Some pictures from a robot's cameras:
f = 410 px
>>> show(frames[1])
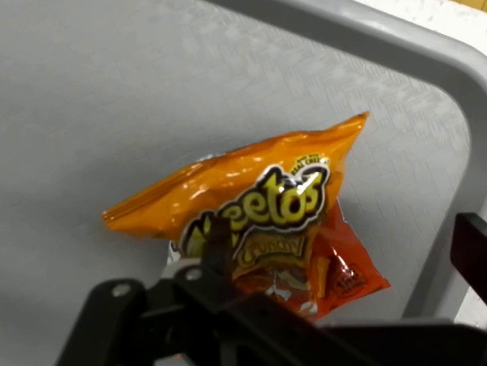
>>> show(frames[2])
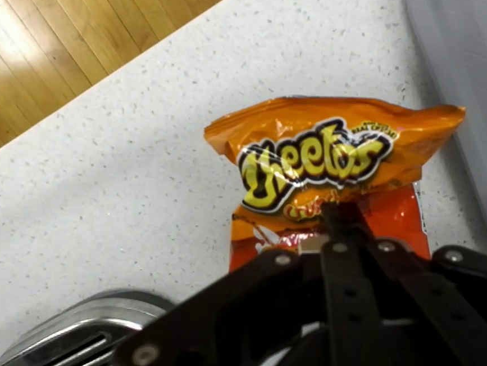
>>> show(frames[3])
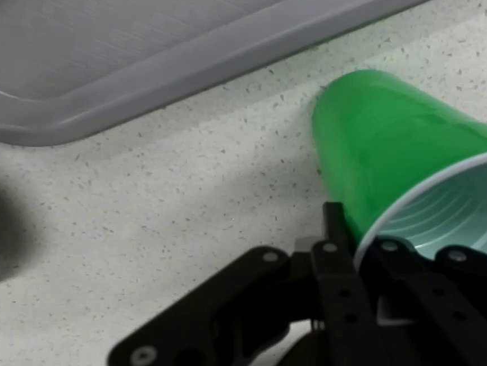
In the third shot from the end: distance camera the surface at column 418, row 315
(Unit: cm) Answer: 22.6
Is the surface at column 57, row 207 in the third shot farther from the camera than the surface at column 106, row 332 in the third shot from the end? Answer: yep
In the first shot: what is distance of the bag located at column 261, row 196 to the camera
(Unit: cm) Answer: 16.3
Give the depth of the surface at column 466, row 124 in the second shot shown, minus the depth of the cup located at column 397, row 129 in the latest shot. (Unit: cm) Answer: 8.1
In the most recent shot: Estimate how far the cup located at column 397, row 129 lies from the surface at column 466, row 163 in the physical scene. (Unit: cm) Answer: 3.6
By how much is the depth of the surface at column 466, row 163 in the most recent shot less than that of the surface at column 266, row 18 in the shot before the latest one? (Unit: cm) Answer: 12.4
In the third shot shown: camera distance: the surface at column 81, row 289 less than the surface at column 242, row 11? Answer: nope
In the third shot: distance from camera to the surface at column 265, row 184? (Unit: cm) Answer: 26.5
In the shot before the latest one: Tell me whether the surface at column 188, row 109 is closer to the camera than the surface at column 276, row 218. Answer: nope
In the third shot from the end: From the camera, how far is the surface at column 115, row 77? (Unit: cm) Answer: 21.4
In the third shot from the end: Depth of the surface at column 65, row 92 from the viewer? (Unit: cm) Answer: 21.6
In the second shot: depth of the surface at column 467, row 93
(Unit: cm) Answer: 23.5
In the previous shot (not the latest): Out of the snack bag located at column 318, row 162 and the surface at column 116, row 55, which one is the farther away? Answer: surface at column 116, row 55
